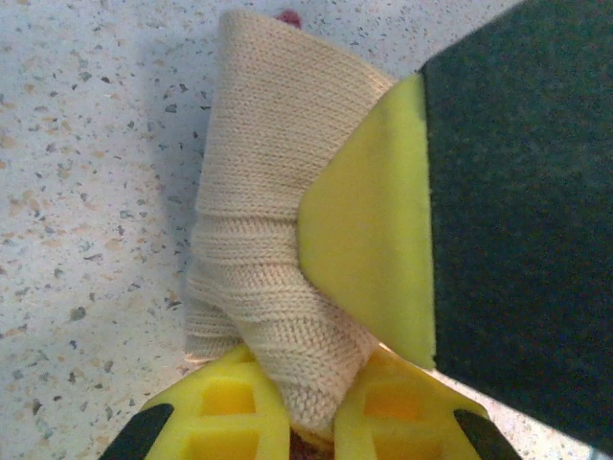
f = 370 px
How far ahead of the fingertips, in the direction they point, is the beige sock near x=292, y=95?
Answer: 0.013 metres
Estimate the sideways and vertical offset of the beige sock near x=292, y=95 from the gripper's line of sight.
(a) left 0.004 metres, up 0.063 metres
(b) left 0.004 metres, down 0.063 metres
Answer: (a) left 0.004 metres, up 0.063 metres
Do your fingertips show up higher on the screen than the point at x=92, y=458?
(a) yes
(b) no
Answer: (a) yes
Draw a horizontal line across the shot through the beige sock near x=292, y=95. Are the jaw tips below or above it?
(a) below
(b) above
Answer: (a) below
